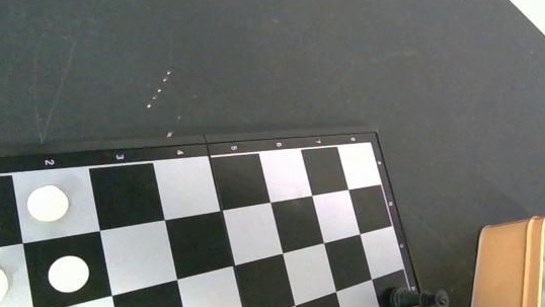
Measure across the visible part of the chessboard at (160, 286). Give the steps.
Real span ≈ 24.4 cm
Opposite edges: (8, 286), (416, 286)
Span in the image = 416 - 8 = 408 px
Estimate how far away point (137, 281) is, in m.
0.193
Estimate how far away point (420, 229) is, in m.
0.327
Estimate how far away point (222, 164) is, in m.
0.231
